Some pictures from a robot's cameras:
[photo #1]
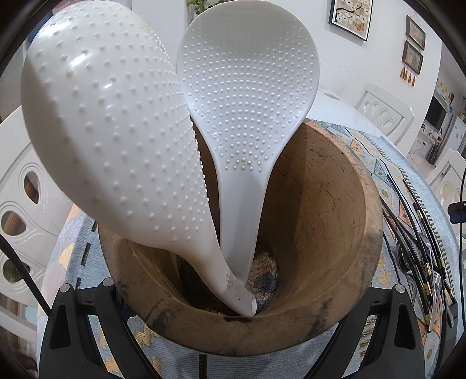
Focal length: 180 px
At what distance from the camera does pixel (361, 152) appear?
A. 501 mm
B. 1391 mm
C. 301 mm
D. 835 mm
C
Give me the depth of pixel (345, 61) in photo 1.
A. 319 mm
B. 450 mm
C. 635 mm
C
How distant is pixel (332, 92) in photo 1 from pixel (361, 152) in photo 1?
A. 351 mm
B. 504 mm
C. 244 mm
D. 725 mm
D
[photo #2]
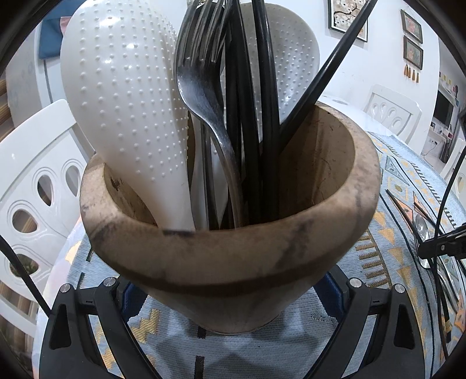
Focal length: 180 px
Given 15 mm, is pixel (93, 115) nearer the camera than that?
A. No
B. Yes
A
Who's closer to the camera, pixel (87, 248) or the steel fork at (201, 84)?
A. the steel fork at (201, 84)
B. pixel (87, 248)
A
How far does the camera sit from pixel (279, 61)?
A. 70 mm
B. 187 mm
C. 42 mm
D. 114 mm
A
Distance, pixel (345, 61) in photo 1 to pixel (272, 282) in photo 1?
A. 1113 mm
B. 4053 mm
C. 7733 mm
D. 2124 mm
A
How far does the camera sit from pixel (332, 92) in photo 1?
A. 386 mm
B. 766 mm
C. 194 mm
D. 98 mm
B
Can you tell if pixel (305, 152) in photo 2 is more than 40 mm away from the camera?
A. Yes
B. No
A
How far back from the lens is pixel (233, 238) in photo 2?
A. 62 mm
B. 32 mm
B
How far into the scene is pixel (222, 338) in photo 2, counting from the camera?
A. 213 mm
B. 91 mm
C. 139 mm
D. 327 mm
B
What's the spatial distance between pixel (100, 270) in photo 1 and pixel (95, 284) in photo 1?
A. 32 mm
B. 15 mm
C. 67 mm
B
